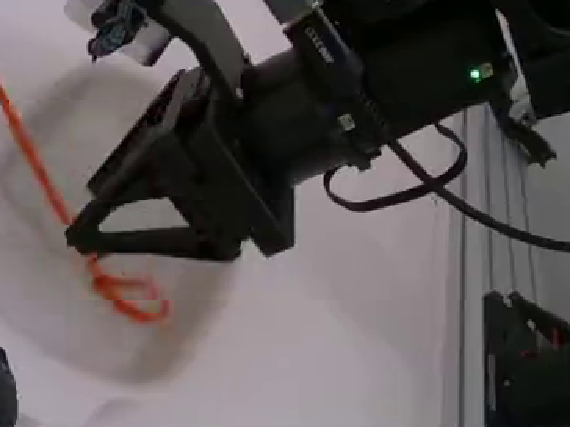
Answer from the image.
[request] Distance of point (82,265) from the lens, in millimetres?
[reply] 347 millimetres
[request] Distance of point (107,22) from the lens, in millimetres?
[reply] 228 millimetres
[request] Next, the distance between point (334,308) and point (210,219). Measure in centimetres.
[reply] 24.4 centimetres
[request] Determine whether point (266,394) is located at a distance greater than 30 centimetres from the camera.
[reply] Yes
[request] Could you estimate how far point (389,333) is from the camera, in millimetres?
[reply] 519 millimetres
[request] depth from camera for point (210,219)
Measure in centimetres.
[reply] 26.1 centimetres
